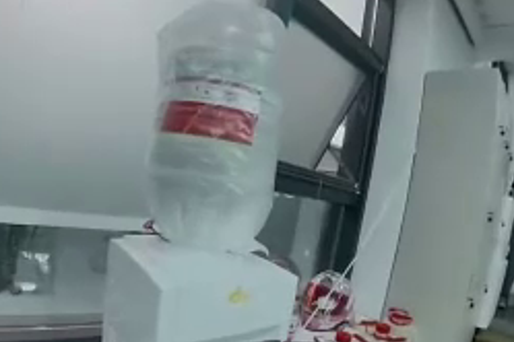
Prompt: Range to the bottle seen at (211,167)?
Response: 19.7 in

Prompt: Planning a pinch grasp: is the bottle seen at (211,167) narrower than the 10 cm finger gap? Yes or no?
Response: No

